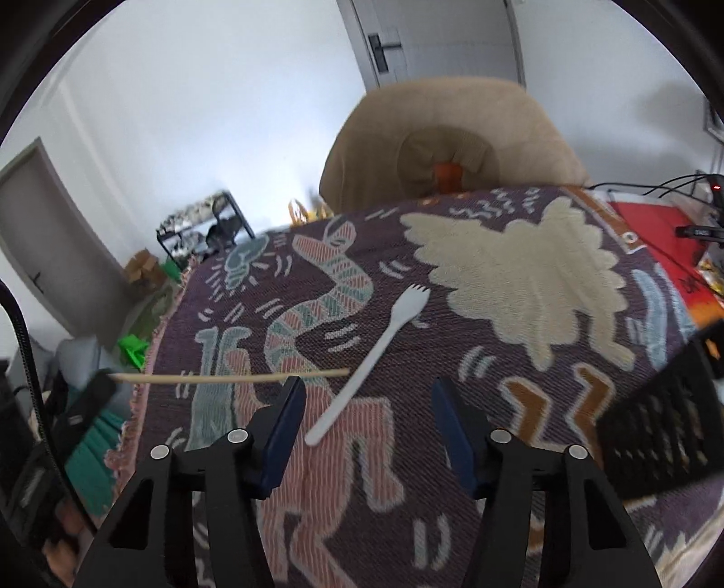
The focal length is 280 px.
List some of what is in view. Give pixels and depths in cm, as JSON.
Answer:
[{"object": "white plastic fork", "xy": [371, 357], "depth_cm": 23.6}, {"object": "wooden chopstick", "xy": [231, 379], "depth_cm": 25.7}, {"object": "blanket-covered bench", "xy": [520, 281], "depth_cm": 24.5}]

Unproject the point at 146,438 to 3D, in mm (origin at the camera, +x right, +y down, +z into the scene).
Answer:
(-266, 153, 232)

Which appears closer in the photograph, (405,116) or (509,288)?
(509,288)

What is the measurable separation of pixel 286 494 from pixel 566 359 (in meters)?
0.25

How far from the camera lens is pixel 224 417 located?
9.13 inches

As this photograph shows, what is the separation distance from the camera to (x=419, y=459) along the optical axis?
17.4cm

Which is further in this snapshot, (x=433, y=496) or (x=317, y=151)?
(x=317, y=151)

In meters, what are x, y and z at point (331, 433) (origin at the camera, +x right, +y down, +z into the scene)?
(-0.028, 0.095, 0.202)

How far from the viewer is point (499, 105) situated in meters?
0.38

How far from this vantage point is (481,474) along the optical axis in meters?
0.06

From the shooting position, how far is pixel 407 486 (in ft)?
0.54

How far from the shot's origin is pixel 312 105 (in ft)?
3.79

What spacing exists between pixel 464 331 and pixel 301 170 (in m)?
1.58

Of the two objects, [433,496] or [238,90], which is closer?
[433,496]

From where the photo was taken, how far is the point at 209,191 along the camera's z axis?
1.53 m

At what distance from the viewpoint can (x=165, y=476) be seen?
0.05 m

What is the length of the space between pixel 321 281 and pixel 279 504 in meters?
0.23

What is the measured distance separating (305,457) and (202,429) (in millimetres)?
123
